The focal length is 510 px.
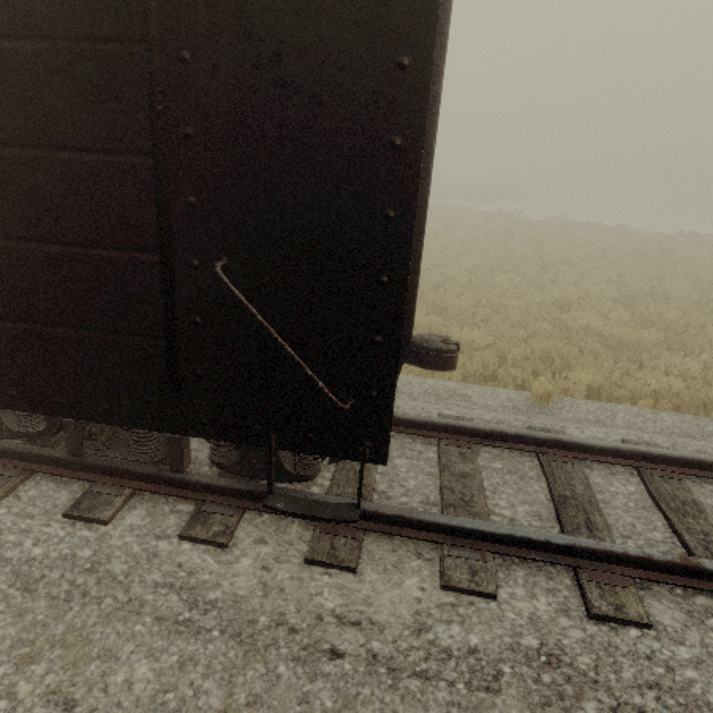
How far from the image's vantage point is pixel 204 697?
9.83 ft

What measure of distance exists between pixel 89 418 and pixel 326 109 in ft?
7.89

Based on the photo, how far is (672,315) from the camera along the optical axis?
11402mm

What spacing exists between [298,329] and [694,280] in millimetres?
16078

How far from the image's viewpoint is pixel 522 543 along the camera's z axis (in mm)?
3995

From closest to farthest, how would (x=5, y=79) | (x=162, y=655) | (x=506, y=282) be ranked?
1. (x=5, y=79)
2. (x=162, y=655)
3. (x=506, y=282)

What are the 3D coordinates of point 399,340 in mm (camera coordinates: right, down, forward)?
(223, -91, 2754)

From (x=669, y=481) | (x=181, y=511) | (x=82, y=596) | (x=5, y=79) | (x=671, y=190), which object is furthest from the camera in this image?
(x=671, y=190)

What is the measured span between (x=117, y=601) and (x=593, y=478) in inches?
170

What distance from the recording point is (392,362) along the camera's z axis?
111 inches

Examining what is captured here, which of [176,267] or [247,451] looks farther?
[247,451]

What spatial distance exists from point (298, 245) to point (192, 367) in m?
1.00

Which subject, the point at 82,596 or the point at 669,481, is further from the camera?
the point at 669,481

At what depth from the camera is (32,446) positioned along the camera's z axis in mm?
4406

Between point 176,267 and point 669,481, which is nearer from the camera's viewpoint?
point 176,267

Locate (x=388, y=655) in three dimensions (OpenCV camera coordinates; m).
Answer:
(0.19, 1.89, 3.31)

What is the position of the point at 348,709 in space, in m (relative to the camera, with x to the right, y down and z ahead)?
(-0.06, 2.05, 3.03)

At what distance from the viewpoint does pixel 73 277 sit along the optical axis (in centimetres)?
285

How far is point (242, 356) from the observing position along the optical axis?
2.91 m

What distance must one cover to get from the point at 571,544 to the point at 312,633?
200 cm

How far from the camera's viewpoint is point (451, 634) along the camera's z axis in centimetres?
341

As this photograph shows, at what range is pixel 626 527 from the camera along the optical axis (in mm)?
4481
